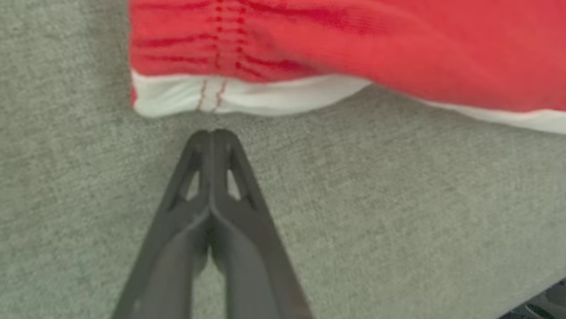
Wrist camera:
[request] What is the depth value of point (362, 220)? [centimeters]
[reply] About 12.3 centimeters.
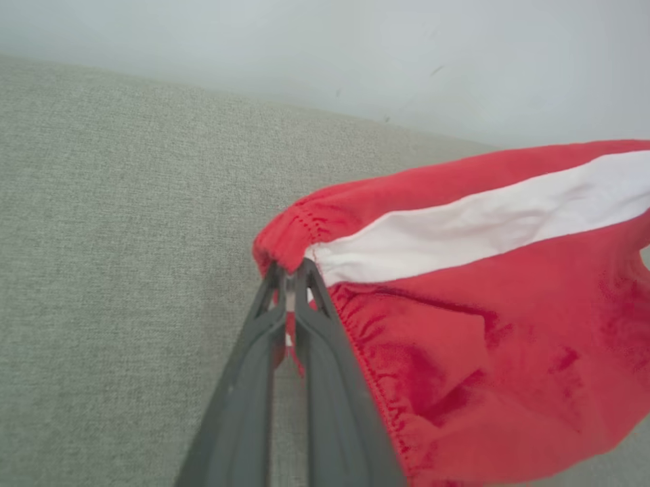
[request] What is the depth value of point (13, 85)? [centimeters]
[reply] About 18.0 centimeters.
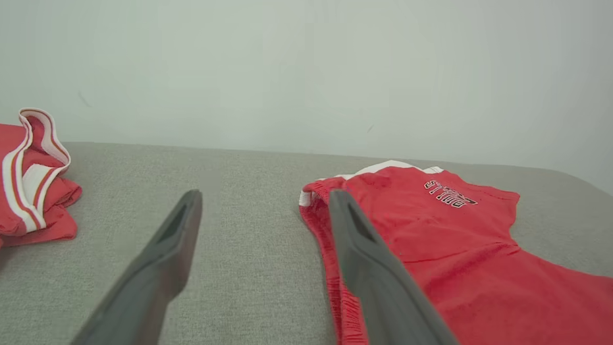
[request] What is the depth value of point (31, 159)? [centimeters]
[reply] About 27.2 centimeters.
